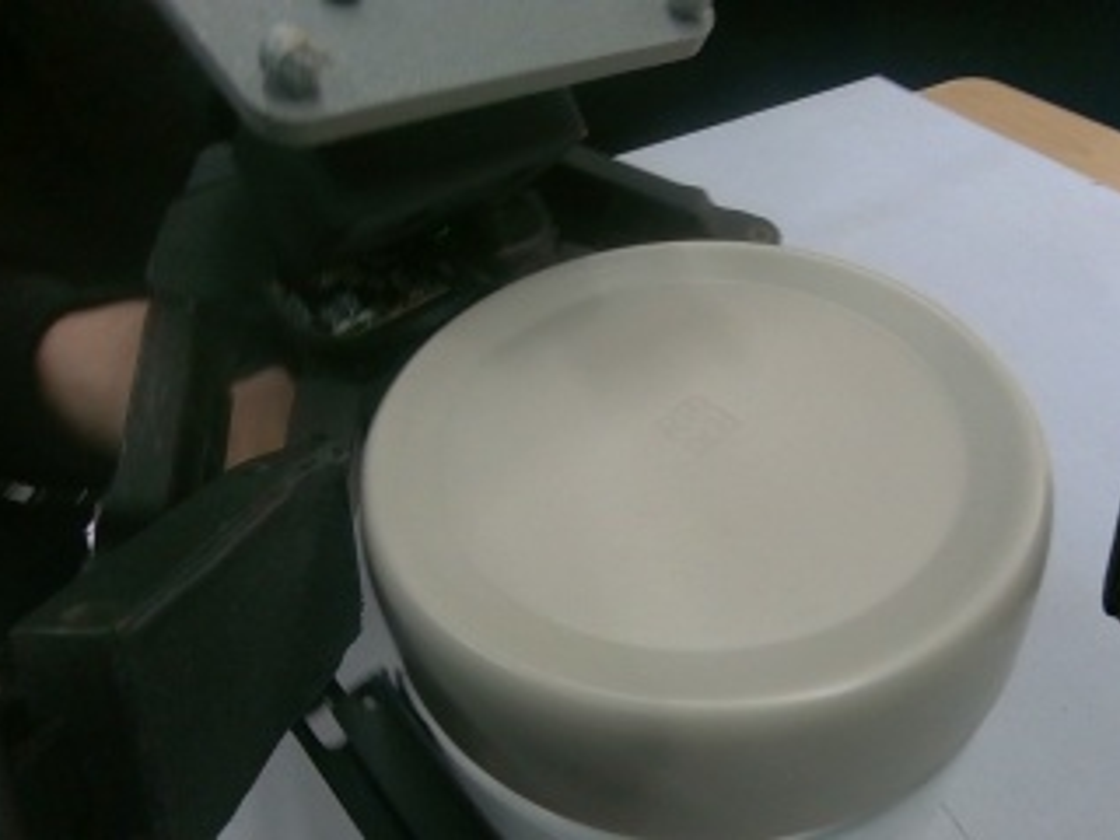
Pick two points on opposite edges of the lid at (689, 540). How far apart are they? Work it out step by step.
Physical span ~ 6.8 cm
Edges: (362, 540), (1048, 540)
Span in pixels = 1048 - 362 = 686 px
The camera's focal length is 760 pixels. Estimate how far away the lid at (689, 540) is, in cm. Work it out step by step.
Depth = focal length * physical span / span in pixels = 760 * 6.8 / 686 = 7.5 cm
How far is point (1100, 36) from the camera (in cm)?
108.7
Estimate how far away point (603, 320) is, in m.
0.10
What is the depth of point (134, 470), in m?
0.10
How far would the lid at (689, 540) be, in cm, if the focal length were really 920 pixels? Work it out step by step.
Depth = focal length * physical span / span in pixels = 920 * 6.8 / 686 = 9.1 cm
